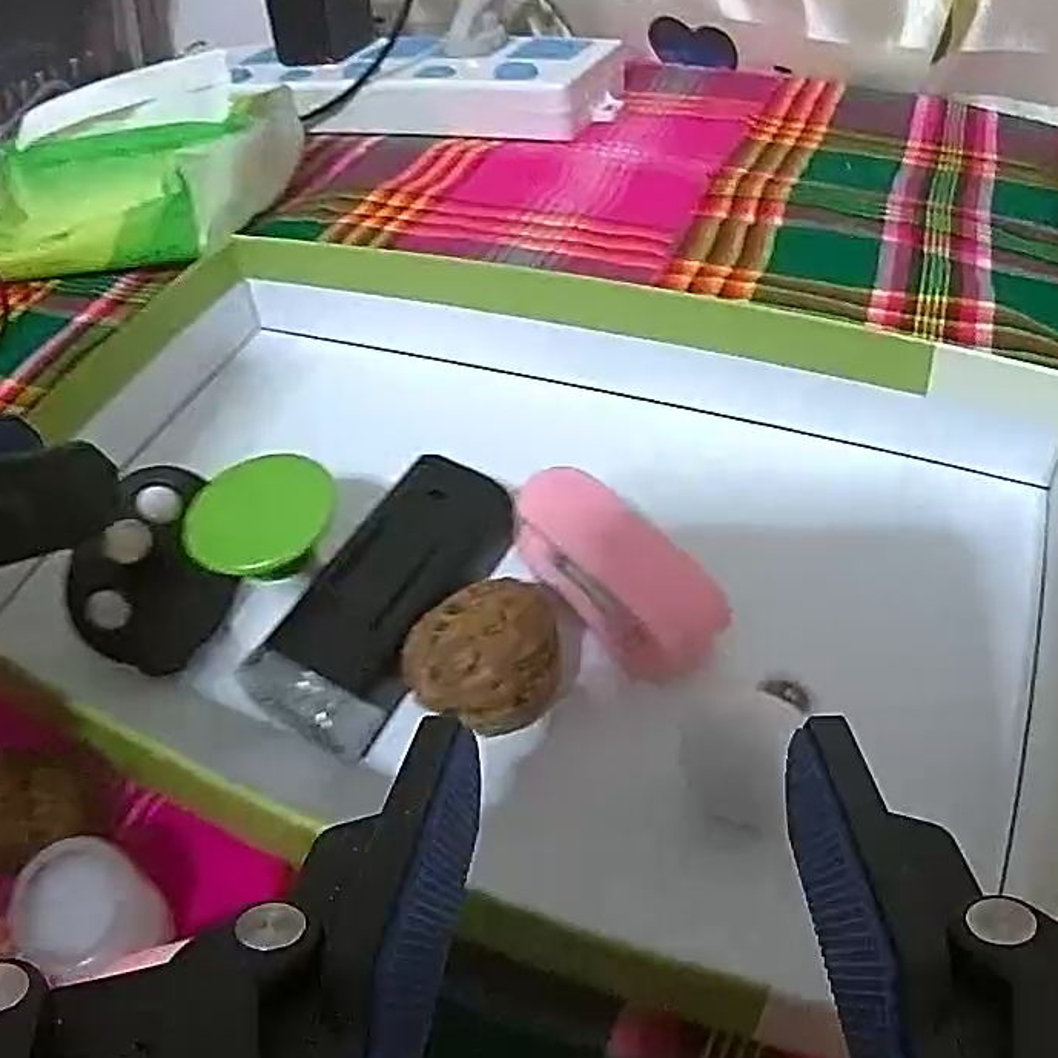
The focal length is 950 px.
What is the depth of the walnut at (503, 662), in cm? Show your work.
Actual size ≈ 2.8 cm
Endpoints: (434, 608), (554, 703)
Size in pixels = √((554 - 434)² + (703 - 608)²) = 153 px
Depth = focal length × actual size / size in pixels = 950 × 2.8 / 153 = 17.4 cm
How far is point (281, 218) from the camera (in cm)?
34.6
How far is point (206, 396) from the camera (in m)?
0.260
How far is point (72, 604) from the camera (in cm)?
18.5
